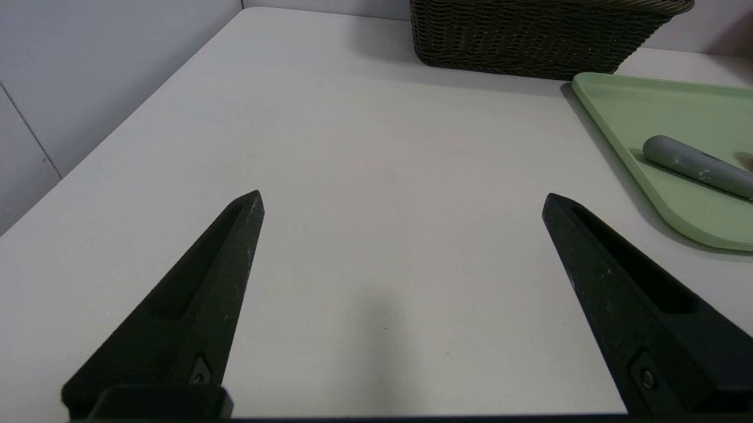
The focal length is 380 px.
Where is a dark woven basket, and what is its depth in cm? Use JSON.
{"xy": [542, 39], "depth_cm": 39.9}
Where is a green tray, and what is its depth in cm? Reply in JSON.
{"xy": [639, 107], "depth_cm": 40.1}
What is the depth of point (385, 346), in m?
0.187
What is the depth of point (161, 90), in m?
0.355
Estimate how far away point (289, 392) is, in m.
0.168
